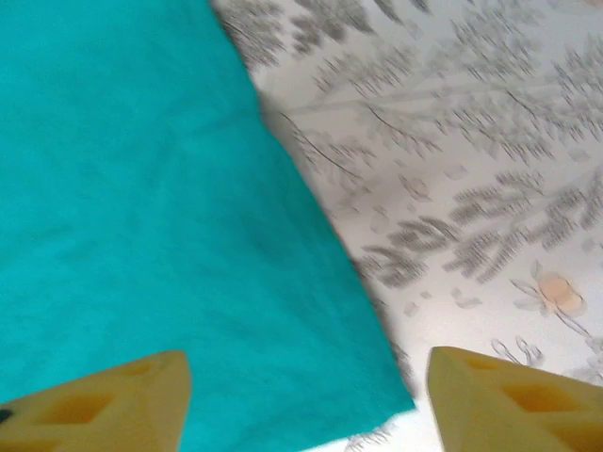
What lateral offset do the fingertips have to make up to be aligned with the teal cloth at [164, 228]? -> It's 3.0 in to the left.
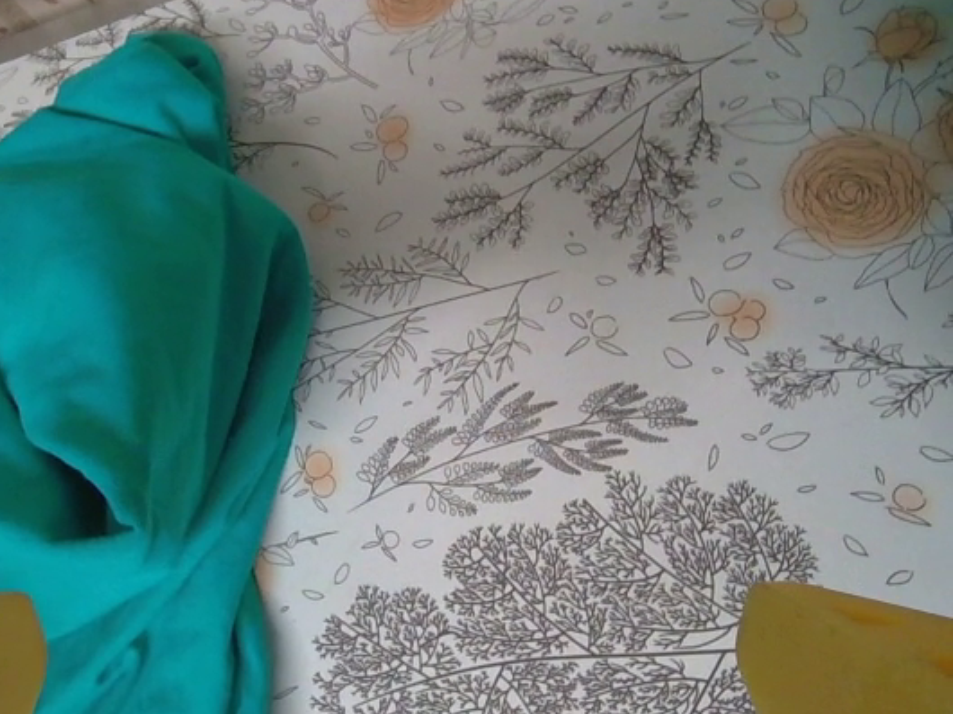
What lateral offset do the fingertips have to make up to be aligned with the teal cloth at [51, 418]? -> It's 3.3 in to the left.
